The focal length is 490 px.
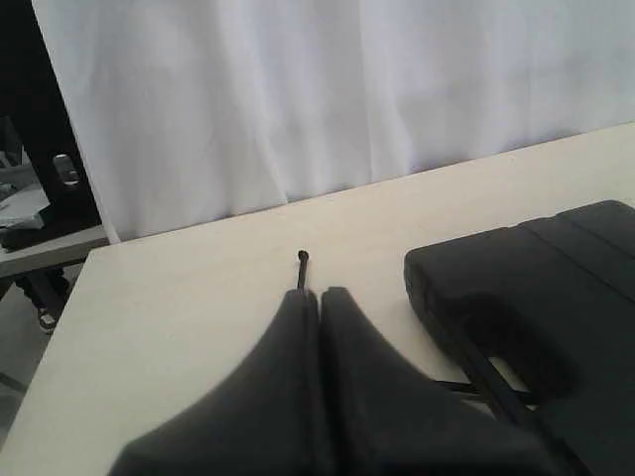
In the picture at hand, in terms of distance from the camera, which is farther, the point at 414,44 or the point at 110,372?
the point at 414,44

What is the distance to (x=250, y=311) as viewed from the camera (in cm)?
50.0

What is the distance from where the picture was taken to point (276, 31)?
1.993 ft

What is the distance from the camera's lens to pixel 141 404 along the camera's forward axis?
0.411m

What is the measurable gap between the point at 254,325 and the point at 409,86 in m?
0.397

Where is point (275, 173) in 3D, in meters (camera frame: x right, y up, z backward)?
(-0.058, 0.061, -0.697)

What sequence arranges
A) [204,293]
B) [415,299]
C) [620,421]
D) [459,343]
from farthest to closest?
[204,293]
[415,299]
[459,343]
[620,421]

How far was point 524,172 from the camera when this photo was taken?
68.7cm

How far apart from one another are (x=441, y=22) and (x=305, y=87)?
197 mm

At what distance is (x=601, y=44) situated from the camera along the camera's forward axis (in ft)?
2.343

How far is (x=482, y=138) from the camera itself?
0.745 m

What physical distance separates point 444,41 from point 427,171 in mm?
187

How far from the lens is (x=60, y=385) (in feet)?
1.483

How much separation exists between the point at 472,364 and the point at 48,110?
2.098 feet

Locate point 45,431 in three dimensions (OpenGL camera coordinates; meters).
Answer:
(-0.220, -0.176, -0.402)

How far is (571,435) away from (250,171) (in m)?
0.516

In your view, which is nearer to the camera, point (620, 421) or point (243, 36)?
point (620, 421)

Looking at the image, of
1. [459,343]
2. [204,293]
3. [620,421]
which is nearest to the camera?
[620,421]

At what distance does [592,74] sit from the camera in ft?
2.418

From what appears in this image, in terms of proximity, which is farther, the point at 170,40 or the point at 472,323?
the point at 170,40

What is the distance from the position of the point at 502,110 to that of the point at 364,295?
1.335 ft

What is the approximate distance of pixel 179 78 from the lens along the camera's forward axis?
1.988 feet

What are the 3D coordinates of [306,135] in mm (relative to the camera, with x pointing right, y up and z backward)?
(-13, 113, -682)
